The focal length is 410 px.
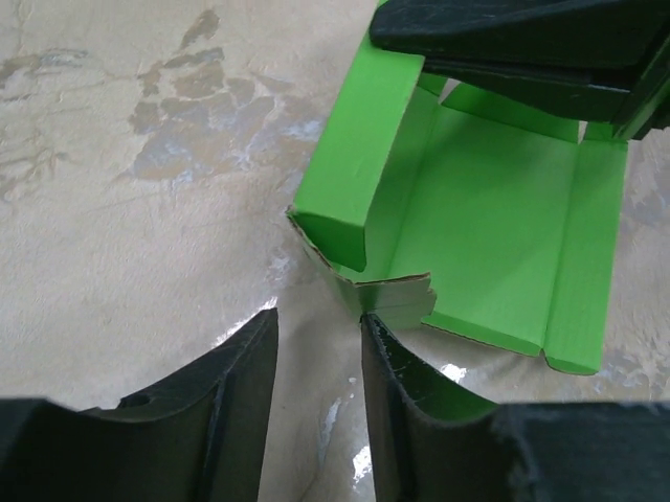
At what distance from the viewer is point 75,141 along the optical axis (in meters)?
0.194

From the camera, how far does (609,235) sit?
0.649 feet

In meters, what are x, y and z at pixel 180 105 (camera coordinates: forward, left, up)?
(0.211, 0.084, 0.078)

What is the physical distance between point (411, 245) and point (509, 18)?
0.358ft

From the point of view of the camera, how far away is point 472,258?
0.200 m

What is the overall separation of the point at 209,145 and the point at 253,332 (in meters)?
0.124

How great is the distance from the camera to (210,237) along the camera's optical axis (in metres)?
0.190

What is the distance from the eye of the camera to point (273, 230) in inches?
7.78

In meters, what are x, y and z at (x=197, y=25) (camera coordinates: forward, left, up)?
(0.231, 0.083, 0.131)

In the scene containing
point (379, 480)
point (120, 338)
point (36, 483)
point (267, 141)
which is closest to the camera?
point (36, 483)

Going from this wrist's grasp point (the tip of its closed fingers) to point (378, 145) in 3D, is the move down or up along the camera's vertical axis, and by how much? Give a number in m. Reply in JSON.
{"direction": "up", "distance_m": 0.056}

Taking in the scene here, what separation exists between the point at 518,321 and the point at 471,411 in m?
0.138

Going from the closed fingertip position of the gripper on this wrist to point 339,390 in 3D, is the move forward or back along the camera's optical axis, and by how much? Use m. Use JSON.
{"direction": "forward", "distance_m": 0.030}

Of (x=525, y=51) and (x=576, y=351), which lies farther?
(x=576, y=351)

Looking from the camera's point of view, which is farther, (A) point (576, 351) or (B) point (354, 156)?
(A) point (576, 351)

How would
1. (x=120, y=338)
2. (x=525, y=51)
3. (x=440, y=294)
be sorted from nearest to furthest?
(x=525, y=51) < (x=120, y=338) < (x=440, y=294)

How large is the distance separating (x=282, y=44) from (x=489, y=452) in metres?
0.251

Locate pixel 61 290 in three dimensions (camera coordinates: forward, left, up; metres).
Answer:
(0.170, 0.118, -0.015)

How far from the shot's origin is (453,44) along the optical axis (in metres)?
0.124

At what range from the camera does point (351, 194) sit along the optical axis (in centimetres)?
11.6

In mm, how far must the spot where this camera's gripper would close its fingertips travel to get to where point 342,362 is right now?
43

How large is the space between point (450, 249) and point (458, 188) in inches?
1.34

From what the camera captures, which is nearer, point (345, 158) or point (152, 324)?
point (345, 158)

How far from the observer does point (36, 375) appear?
15.8 cm

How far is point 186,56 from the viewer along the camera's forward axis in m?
0.222

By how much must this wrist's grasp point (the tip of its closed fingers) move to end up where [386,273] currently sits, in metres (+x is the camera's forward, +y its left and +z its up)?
(0.048, -0.030, 0.015)

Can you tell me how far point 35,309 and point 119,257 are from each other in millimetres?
37
